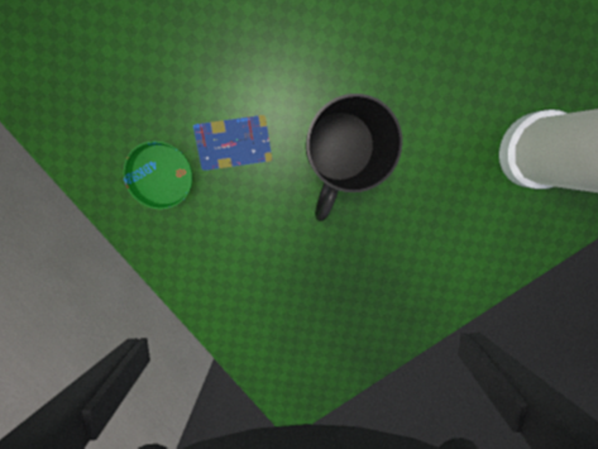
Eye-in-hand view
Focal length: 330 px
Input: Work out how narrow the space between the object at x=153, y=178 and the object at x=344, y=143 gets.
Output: 13.5 centimeters
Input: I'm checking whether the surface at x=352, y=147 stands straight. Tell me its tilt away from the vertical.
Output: 90 degrees
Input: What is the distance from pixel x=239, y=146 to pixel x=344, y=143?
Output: 12.5 centimeters
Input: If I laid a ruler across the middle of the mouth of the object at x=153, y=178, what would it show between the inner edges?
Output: 7.6 centimeters
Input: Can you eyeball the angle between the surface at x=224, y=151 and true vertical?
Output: 90 degrees
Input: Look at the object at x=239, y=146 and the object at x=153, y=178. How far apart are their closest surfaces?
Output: 1.2 centimeters
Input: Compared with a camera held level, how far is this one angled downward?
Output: 78 degrees
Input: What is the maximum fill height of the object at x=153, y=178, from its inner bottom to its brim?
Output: 1.3 centimeters
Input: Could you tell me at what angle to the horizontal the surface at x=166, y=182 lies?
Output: 0 degrees
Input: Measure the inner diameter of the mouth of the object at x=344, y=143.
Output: 8.0 centimeters
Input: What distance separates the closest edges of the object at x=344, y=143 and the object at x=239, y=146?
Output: 4.2 centimeters
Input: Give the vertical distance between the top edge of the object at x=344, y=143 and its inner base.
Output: 10.5 centimeters
